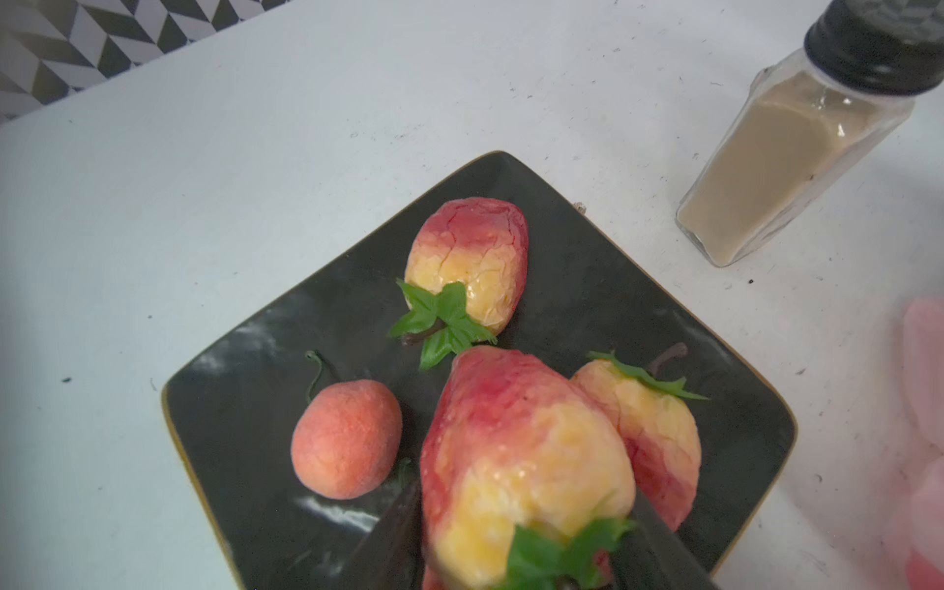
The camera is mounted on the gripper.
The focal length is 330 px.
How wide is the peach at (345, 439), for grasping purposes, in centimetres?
3.8 centimetres.

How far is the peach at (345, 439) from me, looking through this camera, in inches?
4.7 inches.

